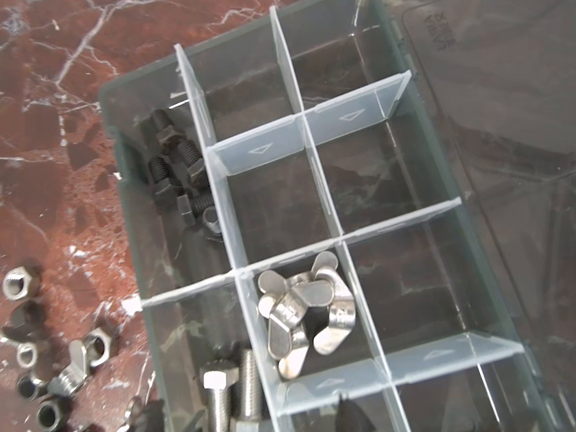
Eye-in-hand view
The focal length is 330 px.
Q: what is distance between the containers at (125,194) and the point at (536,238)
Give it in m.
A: 0.270
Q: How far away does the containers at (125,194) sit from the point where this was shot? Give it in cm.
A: 21.0
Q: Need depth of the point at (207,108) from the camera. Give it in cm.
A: 25.7
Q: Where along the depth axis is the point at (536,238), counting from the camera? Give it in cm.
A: 23.9
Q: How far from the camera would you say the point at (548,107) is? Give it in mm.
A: 253
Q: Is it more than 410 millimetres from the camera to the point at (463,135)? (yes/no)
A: No
